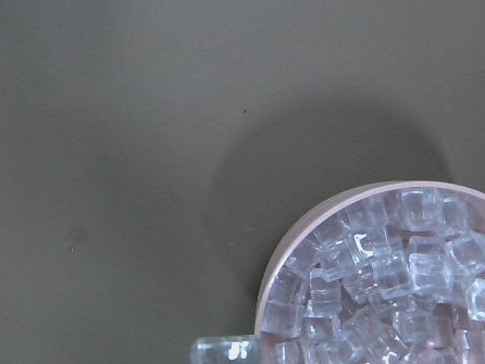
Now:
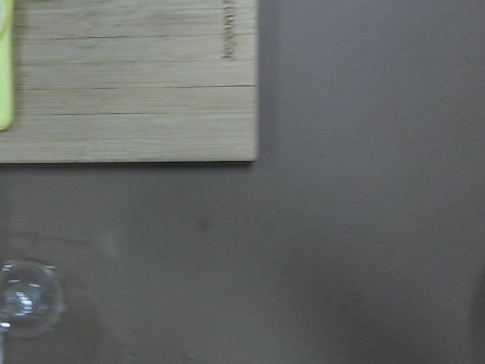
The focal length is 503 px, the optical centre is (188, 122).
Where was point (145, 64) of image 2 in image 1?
out of view
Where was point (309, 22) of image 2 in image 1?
out of view
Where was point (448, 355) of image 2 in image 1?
[183, 275]
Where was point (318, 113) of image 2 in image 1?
[5, 40]
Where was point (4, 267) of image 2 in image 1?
out of view
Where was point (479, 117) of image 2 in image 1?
[181, 19]
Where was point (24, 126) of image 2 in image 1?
out of view
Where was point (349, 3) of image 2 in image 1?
out of view
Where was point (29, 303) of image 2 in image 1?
out of view
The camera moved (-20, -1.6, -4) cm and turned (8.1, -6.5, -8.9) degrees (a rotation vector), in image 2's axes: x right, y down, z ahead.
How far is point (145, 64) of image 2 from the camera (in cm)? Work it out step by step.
Same point in image 1: out of view, so can't triangulate
Estimated depth ≈ 43.6 cm
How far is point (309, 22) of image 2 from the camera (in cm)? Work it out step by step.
Same point in image 1: out of view, so can't triangulate
Estimated depth ≈ 44.1 cm
